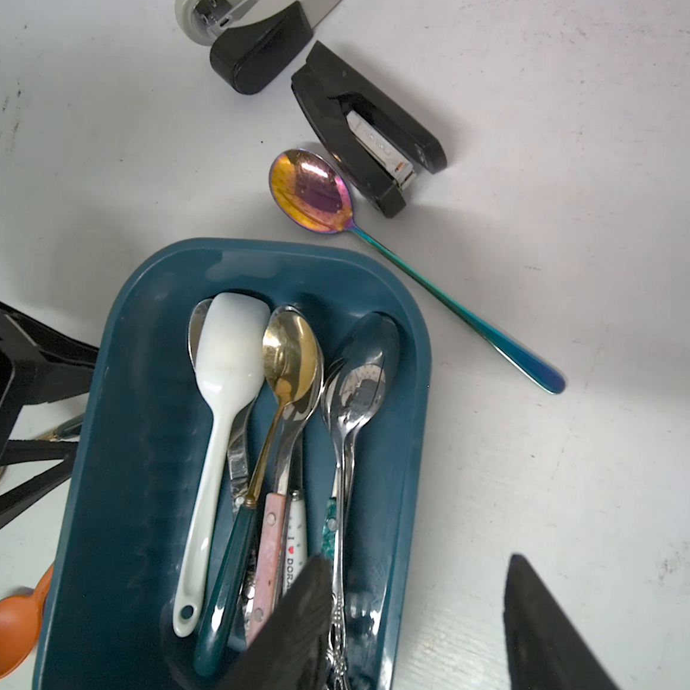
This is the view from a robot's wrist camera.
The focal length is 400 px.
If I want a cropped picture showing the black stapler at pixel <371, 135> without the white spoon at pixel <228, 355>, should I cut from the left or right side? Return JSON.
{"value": "left"}
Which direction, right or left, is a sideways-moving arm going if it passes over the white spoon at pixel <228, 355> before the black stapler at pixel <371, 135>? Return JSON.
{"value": "right"}
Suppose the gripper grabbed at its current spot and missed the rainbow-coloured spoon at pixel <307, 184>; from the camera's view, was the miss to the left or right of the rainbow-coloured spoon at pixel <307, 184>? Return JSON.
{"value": "right"}
